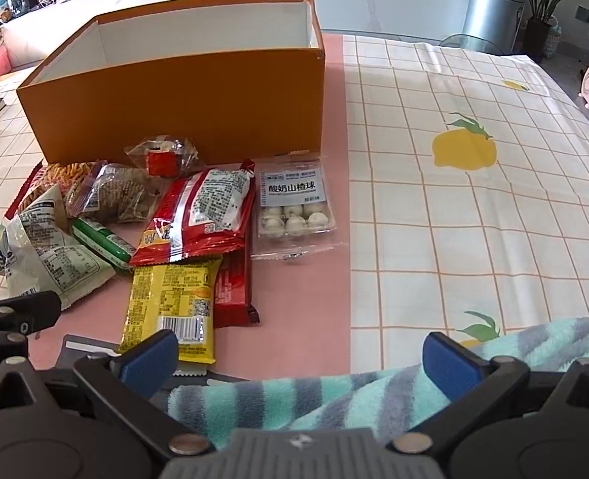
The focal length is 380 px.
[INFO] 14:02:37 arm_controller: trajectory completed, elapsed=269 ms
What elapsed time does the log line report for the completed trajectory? The log line reports an elapsed time of 269 ms.
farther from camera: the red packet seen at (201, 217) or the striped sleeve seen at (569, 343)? the red packet
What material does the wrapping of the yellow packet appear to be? Thin plastic film
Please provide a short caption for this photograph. Packaged snacks beside an open box
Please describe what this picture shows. A robotic gripper is positioned over a cloth-covered table on which a pile of assorted packets lies in front of an open box.
